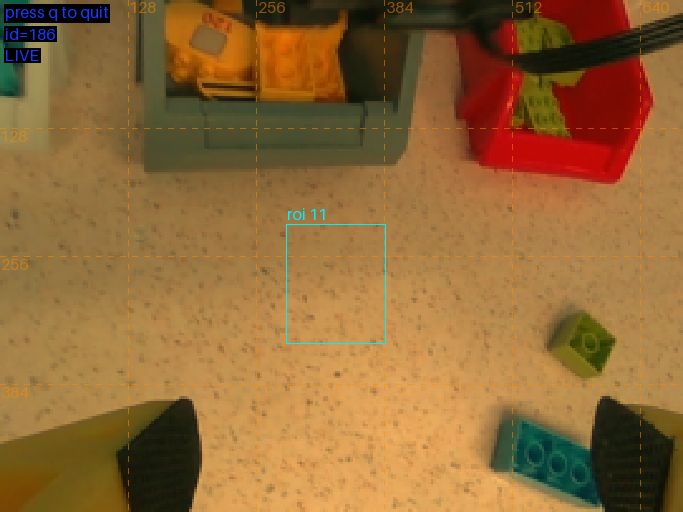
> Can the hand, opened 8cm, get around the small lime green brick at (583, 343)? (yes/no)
Yes
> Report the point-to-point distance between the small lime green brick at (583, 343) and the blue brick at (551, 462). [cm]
approx 8.0cm
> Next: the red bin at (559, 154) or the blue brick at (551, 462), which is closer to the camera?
That would be the blue brick.
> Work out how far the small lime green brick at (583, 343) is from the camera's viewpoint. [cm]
Looks like 39.3cm.
